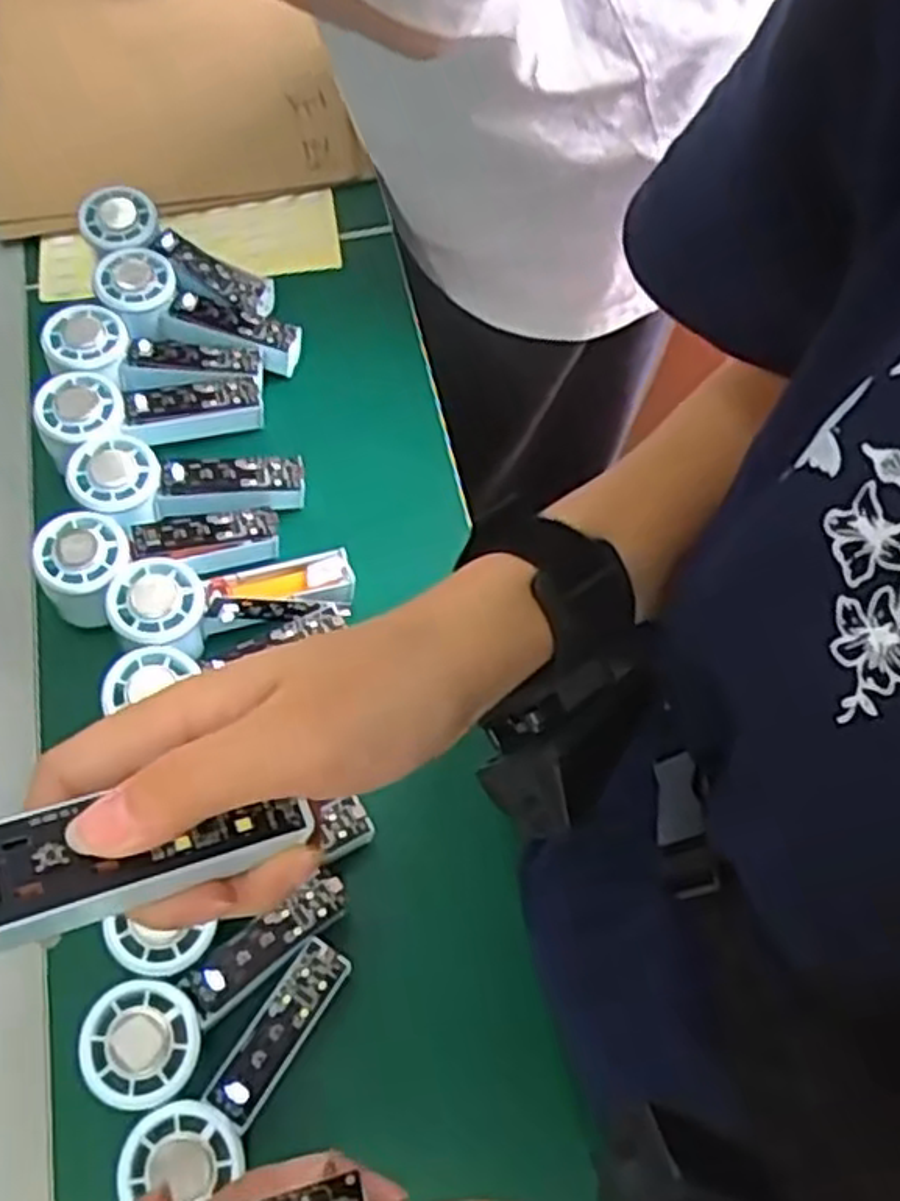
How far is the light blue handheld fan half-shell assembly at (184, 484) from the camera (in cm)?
62.4
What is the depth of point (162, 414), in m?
0.630
